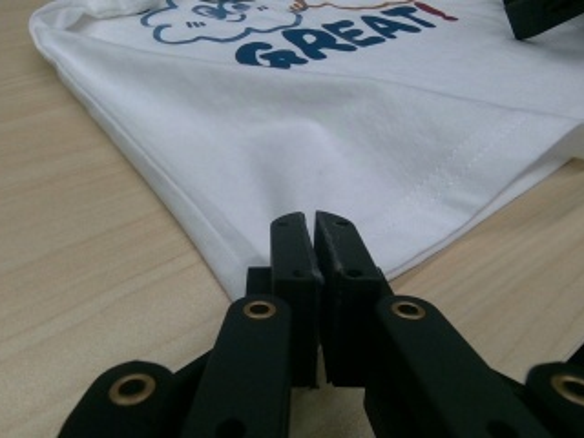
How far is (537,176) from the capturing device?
0.583ft

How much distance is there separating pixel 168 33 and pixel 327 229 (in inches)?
7.79

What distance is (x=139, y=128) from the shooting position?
0.560ft

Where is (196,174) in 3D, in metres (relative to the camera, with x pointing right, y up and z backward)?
(-0.039, 0.018, -0.158)

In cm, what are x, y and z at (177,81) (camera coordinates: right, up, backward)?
(-5.5, 6.6, -18.7)

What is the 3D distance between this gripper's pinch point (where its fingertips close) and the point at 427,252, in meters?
0.046

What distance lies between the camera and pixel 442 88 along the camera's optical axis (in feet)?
0.734

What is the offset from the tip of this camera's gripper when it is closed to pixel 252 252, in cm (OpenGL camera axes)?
(-1.6, -0.3, -0.6)

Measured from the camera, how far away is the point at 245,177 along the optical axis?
0.528 feet

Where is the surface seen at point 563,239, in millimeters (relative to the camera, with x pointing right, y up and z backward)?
(103, -8, -155)

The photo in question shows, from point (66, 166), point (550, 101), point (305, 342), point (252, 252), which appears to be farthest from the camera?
point (550, 101)

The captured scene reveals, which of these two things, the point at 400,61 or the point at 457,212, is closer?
the point at 457,212

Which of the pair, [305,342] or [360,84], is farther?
[360,84]

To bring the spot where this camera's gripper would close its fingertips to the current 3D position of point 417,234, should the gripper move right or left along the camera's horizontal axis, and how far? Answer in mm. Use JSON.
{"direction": "right", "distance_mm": 40}

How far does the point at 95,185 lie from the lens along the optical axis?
148 mm

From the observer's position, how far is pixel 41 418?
0.091m

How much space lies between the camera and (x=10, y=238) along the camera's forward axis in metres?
0.125

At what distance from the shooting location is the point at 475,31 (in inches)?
10.98

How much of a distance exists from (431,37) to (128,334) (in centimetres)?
26.0

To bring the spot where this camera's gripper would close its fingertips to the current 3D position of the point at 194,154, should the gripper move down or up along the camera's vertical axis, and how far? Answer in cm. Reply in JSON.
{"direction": "up", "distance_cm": 3.5}

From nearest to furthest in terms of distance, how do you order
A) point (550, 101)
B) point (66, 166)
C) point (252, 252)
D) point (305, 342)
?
point (305, 342) → point (252, 252) → point (66, 166) → point (550, 101)

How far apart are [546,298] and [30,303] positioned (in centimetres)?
16.3

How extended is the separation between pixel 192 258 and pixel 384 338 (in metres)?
0.067

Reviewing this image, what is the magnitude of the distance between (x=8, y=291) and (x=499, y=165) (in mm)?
183

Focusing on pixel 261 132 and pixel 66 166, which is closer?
pixel 66 166

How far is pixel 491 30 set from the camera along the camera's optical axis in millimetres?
284

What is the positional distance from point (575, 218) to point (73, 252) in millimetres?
189
